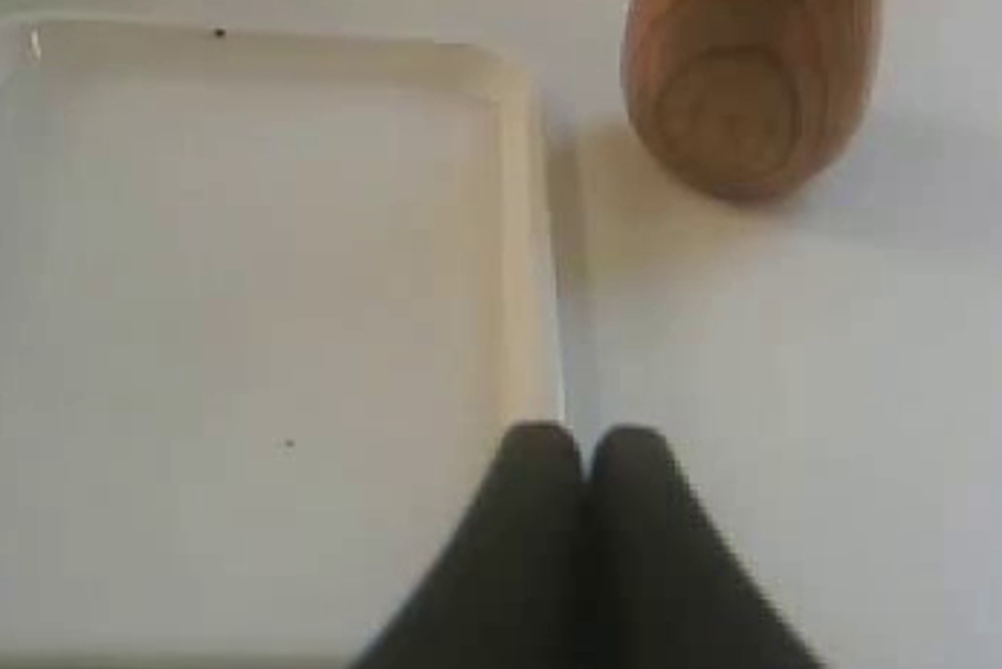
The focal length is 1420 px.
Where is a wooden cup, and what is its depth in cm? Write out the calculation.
Position in the image: (757, 7)
Opposite edges: (629, 17), (877, 63)
Apparent size = √((877 − 629)² + (63 − 17)²) = 252 px
Real size ≈ 7.4 cm
Distance = focal length × real size / apparent size = 1420 × 7.4 / 252 = 41.7 cm
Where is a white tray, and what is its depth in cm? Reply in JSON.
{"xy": [157, 360], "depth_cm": 35.6}
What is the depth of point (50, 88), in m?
0.452
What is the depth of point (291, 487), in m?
0.326
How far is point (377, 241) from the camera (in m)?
0.401
